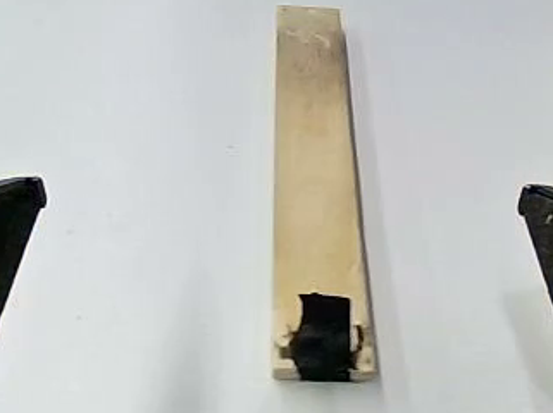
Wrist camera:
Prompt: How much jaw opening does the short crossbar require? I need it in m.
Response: 0.025 m

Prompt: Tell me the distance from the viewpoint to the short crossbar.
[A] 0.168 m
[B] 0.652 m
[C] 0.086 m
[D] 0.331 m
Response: [A] 0.168 m

